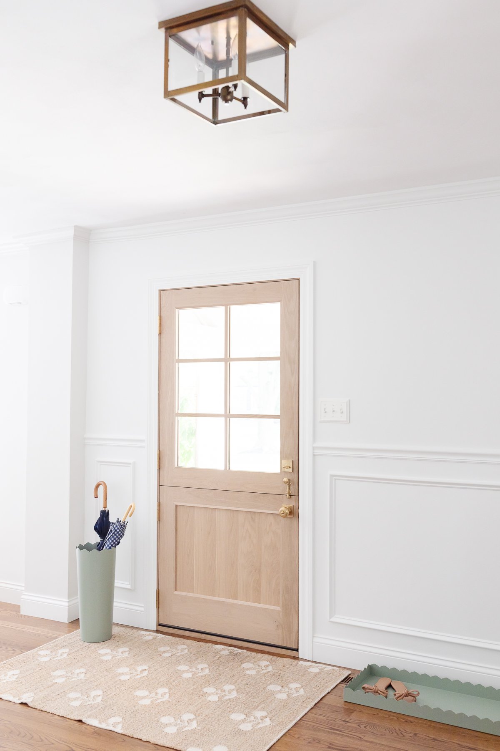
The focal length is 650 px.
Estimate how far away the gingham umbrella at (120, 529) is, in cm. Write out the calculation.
Edge pixels: (132, 503), (113, 548)
Physical size ≈ 28.1 cm
Size in pixels = √((132 - 113)² + (548 - 503)²) = 49 px
Depth = focal length · physical size / size in pixels = 650 · 28.1 / 49 = 372.8 cm
